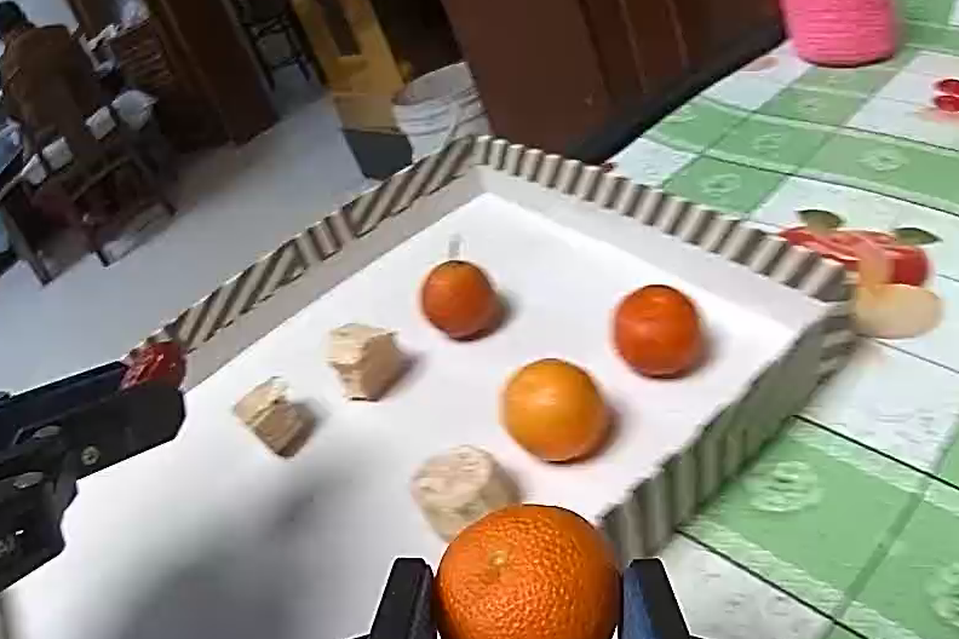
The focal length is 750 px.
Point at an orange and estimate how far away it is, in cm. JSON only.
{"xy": [530, 585], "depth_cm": 10.9}
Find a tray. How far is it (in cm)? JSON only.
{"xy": [214, 558], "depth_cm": 25.8}
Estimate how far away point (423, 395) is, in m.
0.29
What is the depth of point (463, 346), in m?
0.31
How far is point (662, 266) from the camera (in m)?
0.30
